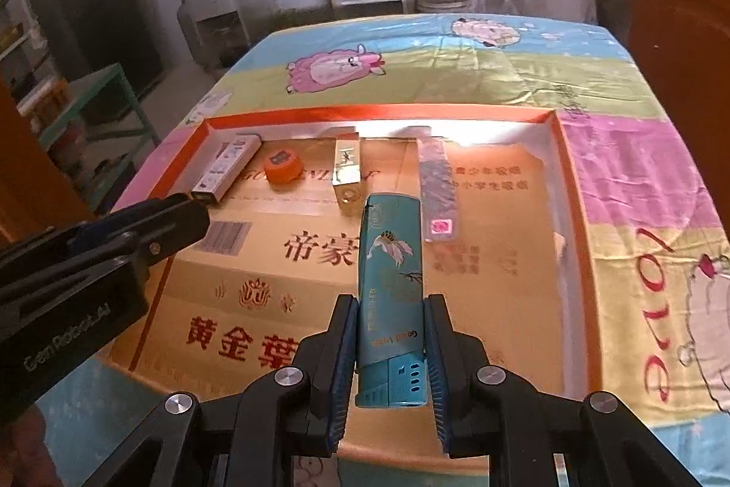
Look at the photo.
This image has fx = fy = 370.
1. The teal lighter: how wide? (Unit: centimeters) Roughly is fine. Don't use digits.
two centimetres
